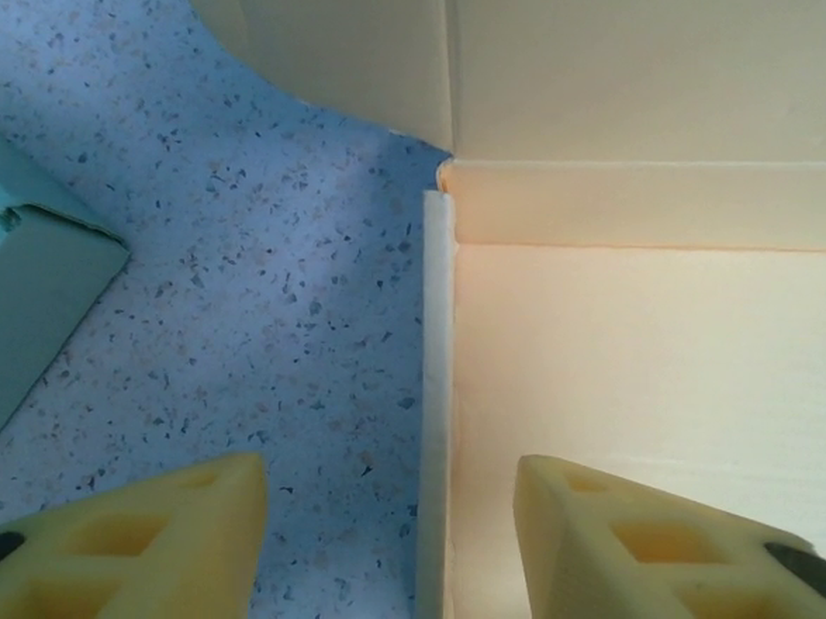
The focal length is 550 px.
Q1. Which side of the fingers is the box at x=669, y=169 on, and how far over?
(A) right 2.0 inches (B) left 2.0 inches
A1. (A)

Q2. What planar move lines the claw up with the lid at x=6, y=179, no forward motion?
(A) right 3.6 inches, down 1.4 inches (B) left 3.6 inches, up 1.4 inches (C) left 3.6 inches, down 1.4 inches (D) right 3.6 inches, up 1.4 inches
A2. (B)

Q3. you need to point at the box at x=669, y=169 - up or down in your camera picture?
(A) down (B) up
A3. (B)

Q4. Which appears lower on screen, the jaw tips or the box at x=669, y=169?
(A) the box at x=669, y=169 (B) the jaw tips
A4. (B)

